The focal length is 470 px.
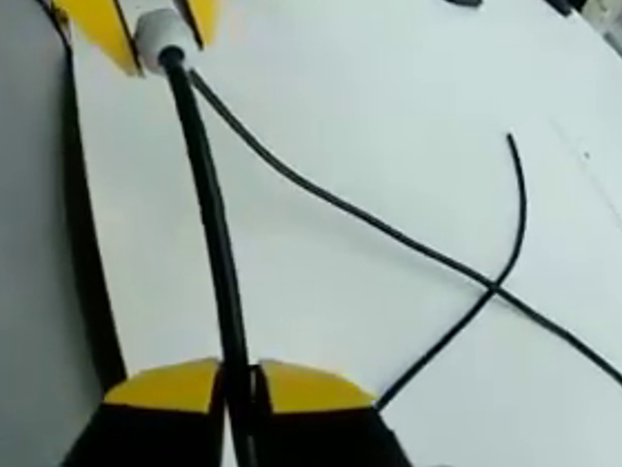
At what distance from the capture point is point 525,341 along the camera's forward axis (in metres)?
0.350

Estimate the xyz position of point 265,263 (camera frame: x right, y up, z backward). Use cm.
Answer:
(-3.0, -2.0, -31.3)

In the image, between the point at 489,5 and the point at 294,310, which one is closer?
the point at 294,310

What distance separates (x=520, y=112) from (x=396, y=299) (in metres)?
0.355

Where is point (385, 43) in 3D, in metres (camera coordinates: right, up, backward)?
(0.094, 0.224, -0.525)

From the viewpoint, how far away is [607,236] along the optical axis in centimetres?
46.9

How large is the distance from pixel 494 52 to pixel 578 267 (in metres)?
0.360

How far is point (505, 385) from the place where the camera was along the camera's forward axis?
1.056 feet

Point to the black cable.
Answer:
(205, 210)

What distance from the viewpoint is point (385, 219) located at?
0.370 meters

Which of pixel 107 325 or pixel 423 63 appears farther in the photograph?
pixel 423 63

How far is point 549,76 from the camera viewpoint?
2.140 ft

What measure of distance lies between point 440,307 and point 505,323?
64 millimetres

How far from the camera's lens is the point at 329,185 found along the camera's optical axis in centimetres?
36.9

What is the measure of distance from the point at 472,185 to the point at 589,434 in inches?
10.18

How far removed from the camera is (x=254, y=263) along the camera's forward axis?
0.310m

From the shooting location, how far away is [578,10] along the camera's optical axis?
104.63 inches

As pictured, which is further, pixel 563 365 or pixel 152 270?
pixel 563 365
